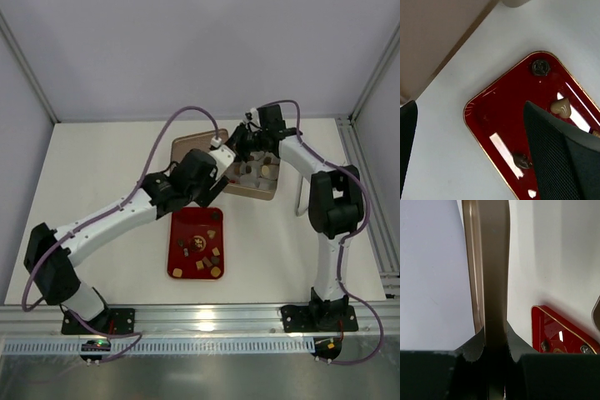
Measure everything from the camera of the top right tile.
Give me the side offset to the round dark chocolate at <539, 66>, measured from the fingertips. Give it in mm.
95 mm right.
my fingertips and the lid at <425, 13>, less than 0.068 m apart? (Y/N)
N.
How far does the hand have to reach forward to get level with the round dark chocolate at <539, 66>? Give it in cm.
12.8 cm.
